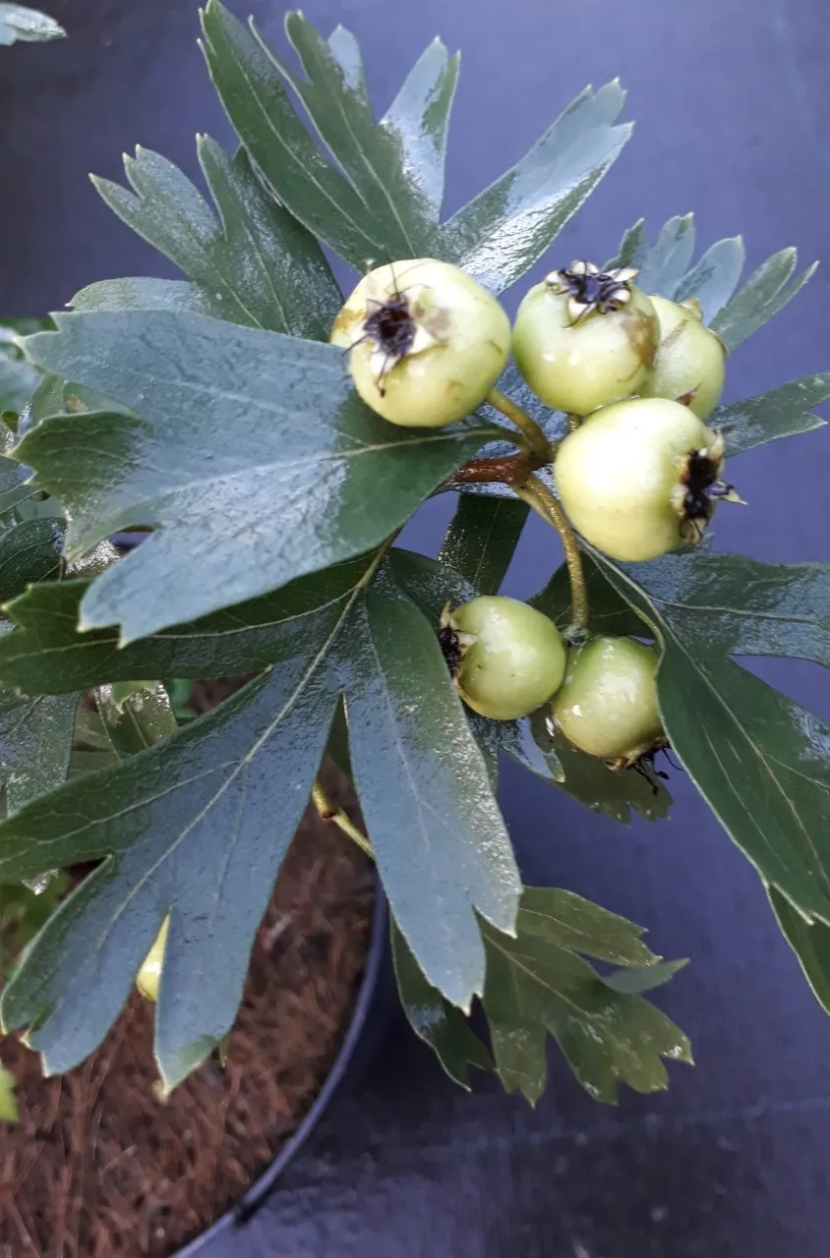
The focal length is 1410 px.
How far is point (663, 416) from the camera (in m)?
0.114
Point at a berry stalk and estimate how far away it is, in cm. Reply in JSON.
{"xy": [568, 546], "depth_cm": 13.5}
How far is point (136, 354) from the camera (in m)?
0.116
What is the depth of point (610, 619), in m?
0.154
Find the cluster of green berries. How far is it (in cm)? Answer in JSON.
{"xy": [596, 466], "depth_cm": 11.4}
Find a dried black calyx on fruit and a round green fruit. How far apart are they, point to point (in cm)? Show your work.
Dried black calyx on fruit: pixel (703, 489), depth ~ 11.4 cm
Round green fruit: pixel (422, 342), depth ~ 11.1 cm
Gap in the image plane ~ 2.5 cm
Depth gap = 11.4 - 11.1 = 0.3 cm
Distance = sqrt(gap in the image plane**2 + depth gap**2) = sqrt(2.5**2 + 0.3**2) = 2.5 cm
